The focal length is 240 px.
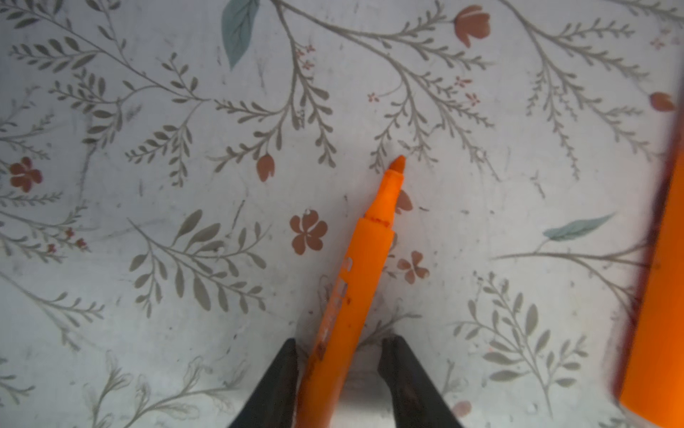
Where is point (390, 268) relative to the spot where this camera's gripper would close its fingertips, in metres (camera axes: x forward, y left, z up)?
(0.004, -0.020, 0.030)

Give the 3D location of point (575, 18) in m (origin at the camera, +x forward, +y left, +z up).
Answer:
(0.098, -0.095, 0.074)

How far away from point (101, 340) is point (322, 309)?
95 mm

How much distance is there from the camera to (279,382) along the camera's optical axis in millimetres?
70

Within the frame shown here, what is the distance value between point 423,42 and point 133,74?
0.12 m

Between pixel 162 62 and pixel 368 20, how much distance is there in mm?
91

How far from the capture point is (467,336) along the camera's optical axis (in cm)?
9.6

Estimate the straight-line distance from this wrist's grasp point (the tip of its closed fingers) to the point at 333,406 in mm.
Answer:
16

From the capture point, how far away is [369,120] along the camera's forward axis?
0.328ft

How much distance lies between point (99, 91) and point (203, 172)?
0.191ft

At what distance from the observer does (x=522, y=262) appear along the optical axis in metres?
0.10

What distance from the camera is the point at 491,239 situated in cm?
9.7

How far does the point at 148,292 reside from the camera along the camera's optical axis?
10.2cm

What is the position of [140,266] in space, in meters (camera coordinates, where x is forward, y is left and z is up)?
(0.102, 0.086, -0.021)

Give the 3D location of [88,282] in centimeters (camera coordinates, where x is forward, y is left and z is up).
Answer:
(10.3, 10.9, -2.8)

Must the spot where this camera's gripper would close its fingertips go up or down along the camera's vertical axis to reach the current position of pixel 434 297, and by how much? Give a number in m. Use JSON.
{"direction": "up", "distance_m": 0.019}

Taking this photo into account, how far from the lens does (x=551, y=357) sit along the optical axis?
95 mm

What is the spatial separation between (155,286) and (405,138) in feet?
0.40

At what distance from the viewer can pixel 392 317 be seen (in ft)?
0.32

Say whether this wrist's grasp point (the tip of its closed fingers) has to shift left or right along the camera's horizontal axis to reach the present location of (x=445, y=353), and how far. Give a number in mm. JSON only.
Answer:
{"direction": "right", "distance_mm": 42}

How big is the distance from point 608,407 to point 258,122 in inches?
6.90

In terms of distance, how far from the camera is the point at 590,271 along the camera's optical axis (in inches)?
3.73
